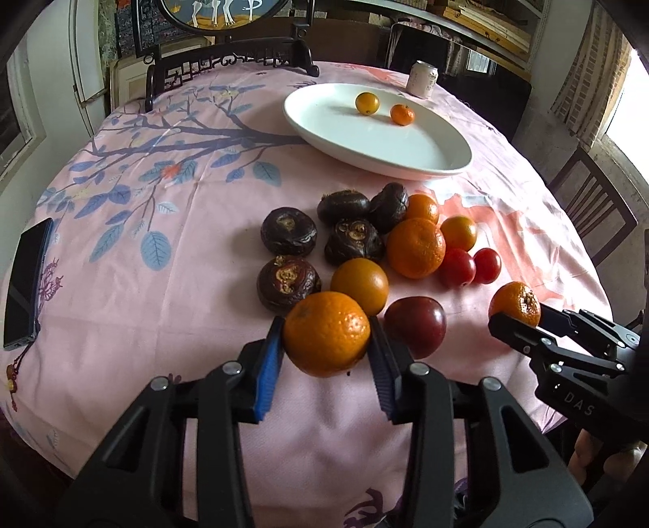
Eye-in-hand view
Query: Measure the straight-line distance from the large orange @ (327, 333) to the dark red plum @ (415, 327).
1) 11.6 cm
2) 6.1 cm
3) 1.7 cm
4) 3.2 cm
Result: 2
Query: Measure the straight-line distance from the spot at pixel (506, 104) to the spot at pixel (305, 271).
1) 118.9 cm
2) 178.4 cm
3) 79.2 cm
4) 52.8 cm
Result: 2
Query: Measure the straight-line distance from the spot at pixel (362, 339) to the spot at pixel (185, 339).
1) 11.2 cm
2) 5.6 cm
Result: 1
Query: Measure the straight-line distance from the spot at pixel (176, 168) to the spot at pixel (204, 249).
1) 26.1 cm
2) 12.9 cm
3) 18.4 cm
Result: 2
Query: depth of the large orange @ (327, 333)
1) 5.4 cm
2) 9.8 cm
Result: 2
